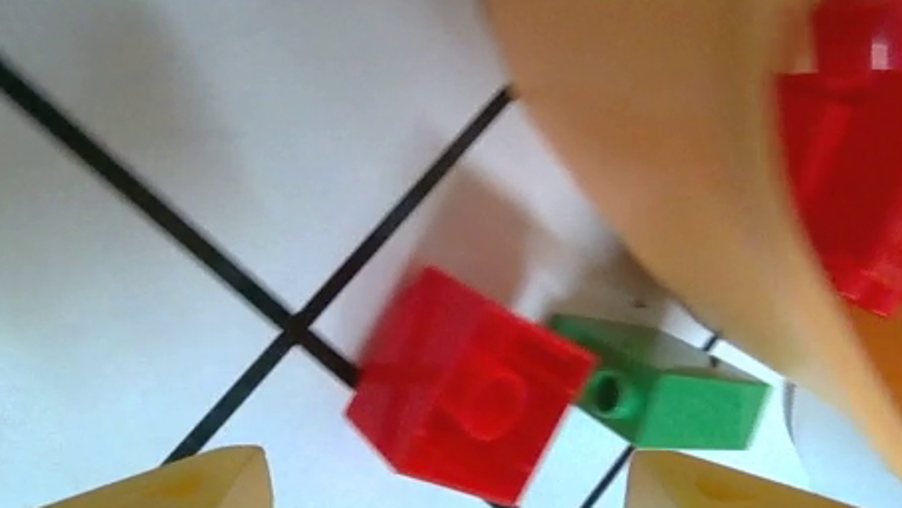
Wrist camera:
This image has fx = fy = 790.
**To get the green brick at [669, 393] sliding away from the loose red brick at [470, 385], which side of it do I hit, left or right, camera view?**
left

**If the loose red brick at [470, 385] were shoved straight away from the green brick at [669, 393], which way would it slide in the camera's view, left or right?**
left

